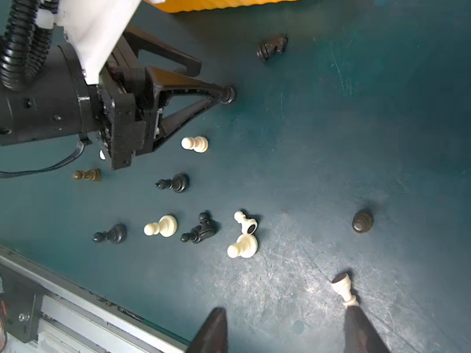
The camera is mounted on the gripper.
Question: gripper pushed 30 centimetres where it points... still short of the white pawn located at (163, 228)?
A: Yes
B: No
Answer: B

Question: do i go right to grab the white pawn located at (163, 228)?
A: Yes
B: No
Answer: B

